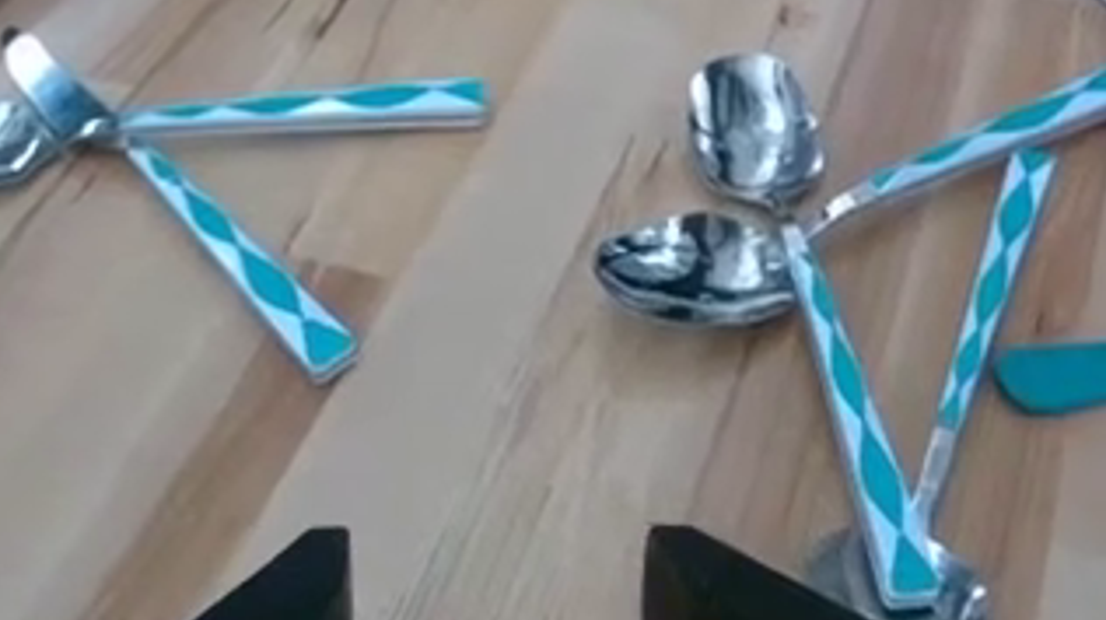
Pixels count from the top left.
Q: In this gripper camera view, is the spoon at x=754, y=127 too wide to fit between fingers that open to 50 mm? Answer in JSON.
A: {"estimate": false}
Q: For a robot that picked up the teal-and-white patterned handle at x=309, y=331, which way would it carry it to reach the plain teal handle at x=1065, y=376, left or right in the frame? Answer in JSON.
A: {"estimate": "right"}
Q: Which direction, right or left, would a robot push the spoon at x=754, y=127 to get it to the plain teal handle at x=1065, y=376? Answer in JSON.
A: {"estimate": "right"}
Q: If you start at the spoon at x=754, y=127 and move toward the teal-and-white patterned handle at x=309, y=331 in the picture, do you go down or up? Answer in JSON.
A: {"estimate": "down"}
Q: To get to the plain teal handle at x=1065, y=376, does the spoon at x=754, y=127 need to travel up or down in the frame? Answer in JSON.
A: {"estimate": "down"}
